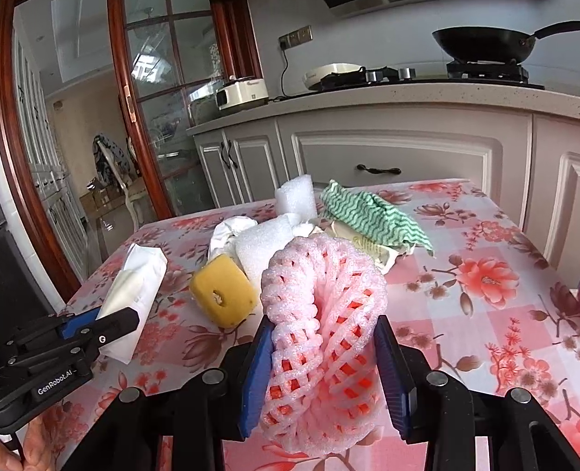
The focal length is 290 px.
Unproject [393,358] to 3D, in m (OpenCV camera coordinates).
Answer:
(0.034, 0.041, 0.085)

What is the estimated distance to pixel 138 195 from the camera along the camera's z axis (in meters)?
2.505

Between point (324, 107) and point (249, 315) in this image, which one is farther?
point (324, 107)

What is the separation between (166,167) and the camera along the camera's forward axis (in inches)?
62.86

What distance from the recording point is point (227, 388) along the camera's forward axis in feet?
0.244

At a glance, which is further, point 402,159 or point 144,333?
point 402,159

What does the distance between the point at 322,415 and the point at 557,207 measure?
22.55 inches

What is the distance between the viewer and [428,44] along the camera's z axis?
2.757 feet

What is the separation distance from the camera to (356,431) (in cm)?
9.9

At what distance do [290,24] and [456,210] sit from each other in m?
1.477

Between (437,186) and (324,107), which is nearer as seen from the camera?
(437,186)

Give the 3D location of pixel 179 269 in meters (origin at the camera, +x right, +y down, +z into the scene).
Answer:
(-0.179, 0.052, 0.438)

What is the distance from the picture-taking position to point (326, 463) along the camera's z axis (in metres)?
0.146

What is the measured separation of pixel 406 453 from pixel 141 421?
168mm

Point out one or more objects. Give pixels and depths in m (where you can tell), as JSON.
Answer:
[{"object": "black wok", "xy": [484, 42], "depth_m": 0.457}, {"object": "yellow sponge", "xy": [223, 290], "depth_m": 0.282}, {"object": "pink foam fruit net", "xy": [321, 333]}, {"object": "green-striped cloth", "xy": [368, 217], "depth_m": 0.287}]

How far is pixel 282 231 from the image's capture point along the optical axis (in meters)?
0.313

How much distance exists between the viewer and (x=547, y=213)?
0.385m

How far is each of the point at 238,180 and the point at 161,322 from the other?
39.72 inches
